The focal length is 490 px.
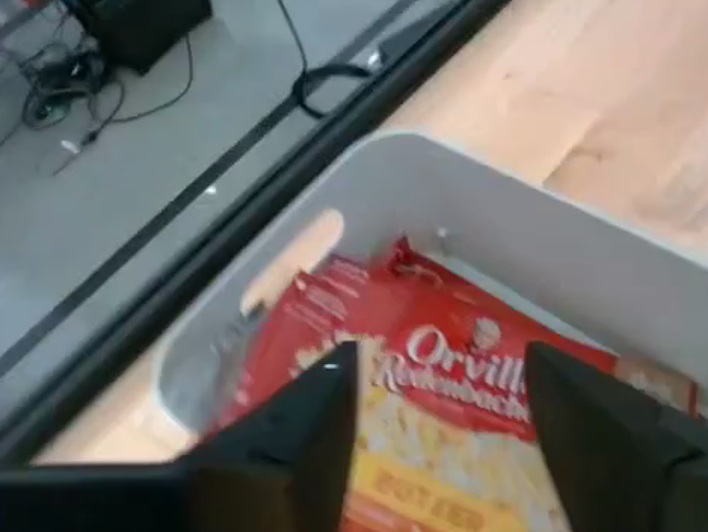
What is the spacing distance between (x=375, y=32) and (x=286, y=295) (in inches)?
69.95

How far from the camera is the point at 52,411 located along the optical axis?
27.3 centimetres

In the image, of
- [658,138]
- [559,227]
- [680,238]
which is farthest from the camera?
[658,138]

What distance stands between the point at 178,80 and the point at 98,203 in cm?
58.4

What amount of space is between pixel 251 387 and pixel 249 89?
178.5 centimetres

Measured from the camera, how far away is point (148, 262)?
4.987 feet

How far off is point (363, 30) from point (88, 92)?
45.42 inches

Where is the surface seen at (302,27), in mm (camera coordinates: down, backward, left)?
(-908, -1896, 191)

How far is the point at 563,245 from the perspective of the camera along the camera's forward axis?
17.4cm

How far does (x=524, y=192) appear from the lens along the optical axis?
17.1cm

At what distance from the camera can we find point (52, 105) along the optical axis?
2.11 meters

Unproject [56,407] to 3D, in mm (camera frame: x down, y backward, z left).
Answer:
(76, -273, 159)

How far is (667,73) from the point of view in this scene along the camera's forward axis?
0.874ft

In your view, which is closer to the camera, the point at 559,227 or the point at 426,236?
the point at 559,227

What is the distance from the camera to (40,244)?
67.59 inches

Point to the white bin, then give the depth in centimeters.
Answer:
(571, 236), 16.8 centimeters

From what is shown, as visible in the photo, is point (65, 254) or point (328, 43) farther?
point (328, 43)

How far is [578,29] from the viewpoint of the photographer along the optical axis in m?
0.30

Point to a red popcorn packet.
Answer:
(435, 366)
